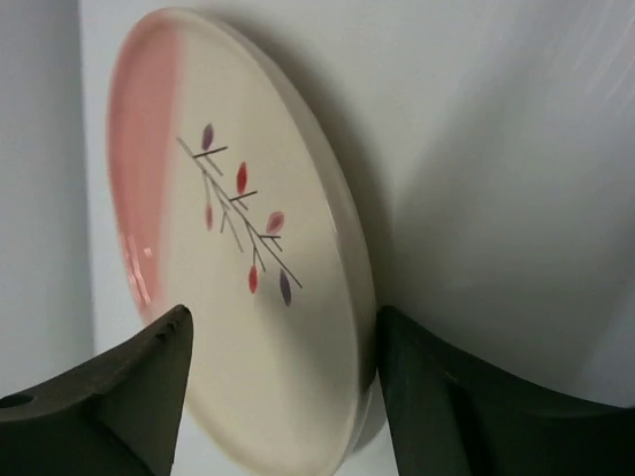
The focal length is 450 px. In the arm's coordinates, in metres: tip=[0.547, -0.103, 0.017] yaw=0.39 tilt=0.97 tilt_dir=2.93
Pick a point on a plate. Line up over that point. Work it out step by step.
Plate: pixel (239, 225)
Where the gripper would land: (298, 310)
Error right in the picture ≈ -0.034 m
Error up in the picture ≈ 0.022 m
Picture right, in the arm's axes = (cos(yaw), sin(yaw)) = (cos(0.39), sin(0.39)) = (0.925, 0.380)
Picture up, in the arm's axes = (-sin(yaw), cos(yaw)) = (-0.380, 0.925)
Move = error right × picture right + error up × picture up = -0.034 × (0.925, 0.380) + 0.022 × (-0.380, 0.925) = (-0.040, 0.007) m
Goal = tip + move = (0.547, -0.103) + (-0.040, 0.007) = (0.507, -0.096) m
Distance to move = √((-0.040)² + 0.007²) = 0.041 m
Lined up before the move (within 0.02 m)? 0.041 ≥ 0.02, so no
